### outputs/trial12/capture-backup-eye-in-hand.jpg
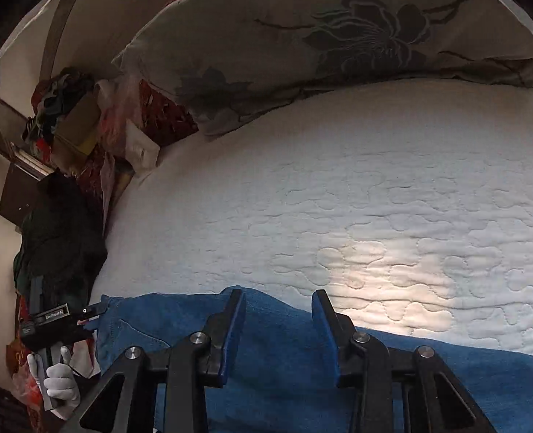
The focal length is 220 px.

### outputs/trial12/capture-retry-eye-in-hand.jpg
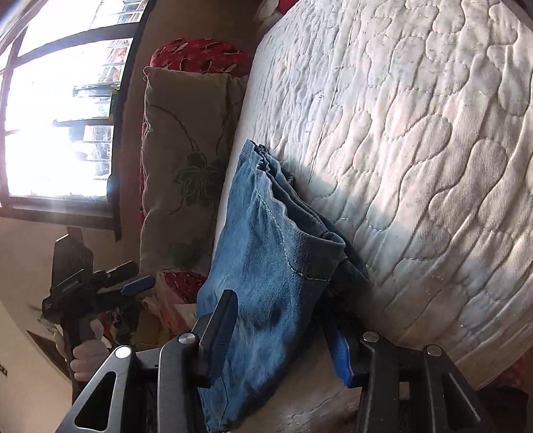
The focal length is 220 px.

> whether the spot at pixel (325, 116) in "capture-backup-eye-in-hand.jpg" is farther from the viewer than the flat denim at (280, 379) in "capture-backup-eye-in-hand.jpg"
yes
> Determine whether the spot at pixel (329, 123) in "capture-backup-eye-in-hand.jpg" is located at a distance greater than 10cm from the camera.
yes
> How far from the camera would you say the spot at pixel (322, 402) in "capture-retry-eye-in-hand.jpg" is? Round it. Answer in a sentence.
From the look of it, the spot at pixel (322, 402) in "capture-retry-eye-in-hand.jpg" is 10cm from the camera.
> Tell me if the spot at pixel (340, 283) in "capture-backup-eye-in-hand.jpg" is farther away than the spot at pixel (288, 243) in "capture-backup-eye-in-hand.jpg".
no
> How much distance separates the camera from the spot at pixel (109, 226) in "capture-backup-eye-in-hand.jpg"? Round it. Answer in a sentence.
Measured from the camera, the spot at pixel (109, 226) in "capture-backup-eye-in-hand.jpg" is 62cm away.
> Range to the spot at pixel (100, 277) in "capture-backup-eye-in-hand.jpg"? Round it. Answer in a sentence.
From where the picture was taken, the spot at pixel (100, 277) in "capture-backup-eye-in-hand.jpg" is about 51cm away.
